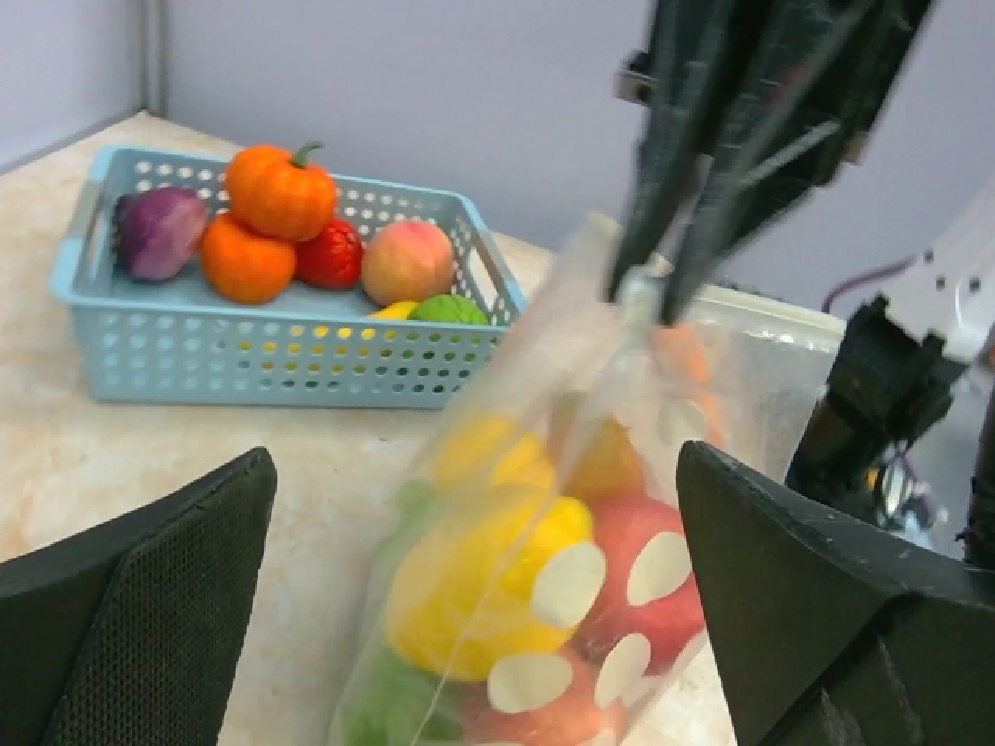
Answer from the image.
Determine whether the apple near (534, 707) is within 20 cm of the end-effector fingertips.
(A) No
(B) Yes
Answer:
B
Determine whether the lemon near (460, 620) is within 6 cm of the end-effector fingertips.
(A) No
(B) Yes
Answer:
A
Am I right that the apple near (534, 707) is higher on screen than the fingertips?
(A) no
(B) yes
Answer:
A
